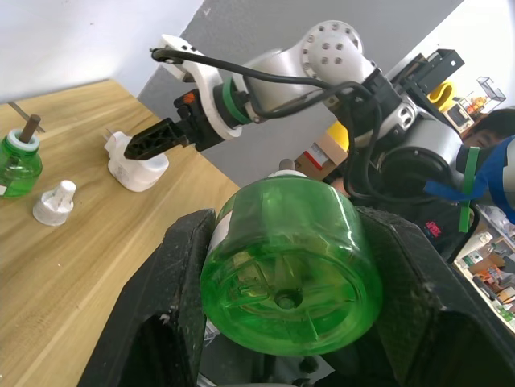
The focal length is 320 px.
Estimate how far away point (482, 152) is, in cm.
27.8
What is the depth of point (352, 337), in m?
0.077
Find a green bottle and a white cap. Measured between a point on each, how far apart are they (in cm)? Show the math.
Green bottle: pixel (290, 282), depth ≈ 7.2 cm
White cap: pixel (52, 209), depth ≈ 27.7 cm
Offset in the image plane ≈ 18.8 cm
Depth offset = 27.7 - 7.2 = 20.5 cm
Distance = sqrt(offset in the image plane^2 + depth offset^2) = sqrt(18.8^2 + 20.5^2) = 27.8 cm
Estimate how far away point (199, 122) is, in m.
0.320
